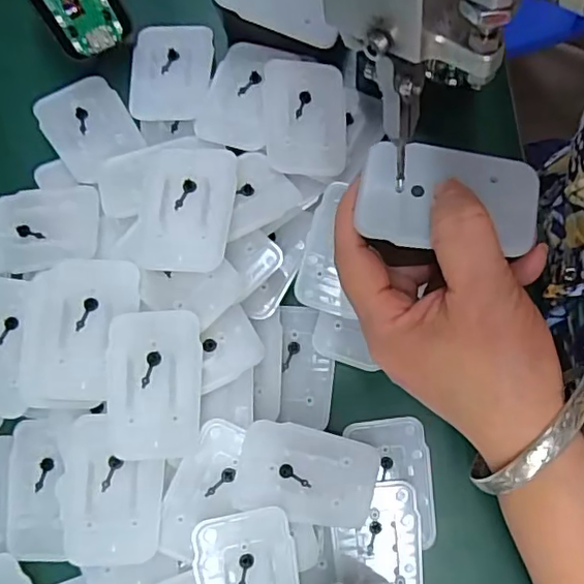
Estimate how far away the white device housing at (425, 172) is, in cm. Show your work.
Endpoints: (358, 188), (537, 215)
Physical span ≈ 7.2 cm
Apparent span = sqrt((537 - 358)^2 + (215 - 188)^2) = 181 px
Focal length ≈ 590 px
Distance from the camera = focal length * physical span / apparent span = 590 * 7.2 / 181 = 23.5 cm
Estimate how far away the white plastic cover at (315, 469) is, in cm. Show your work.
Endpoints: (237, 462), (373, 494)
Physical span ≈ 7.0 cm
Apparent span = sqrt((373 - 237)^2 + (494 - 462)^2) = 140 px
Distance from the camera = focal length * physical span / apparent span = 590 * 7.0 / 140 = 29.5 cm
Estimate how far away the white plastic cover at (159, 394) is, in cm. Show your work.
Endpoints: (153, 311), (153, 459)
Physical span ≈ 7.1 cm
Apparent span = 459 - 311 = 148 px
Distance from the camera = focal length * physical span / apparent span = 590 * 7.1 / 148 = 28.3 cm
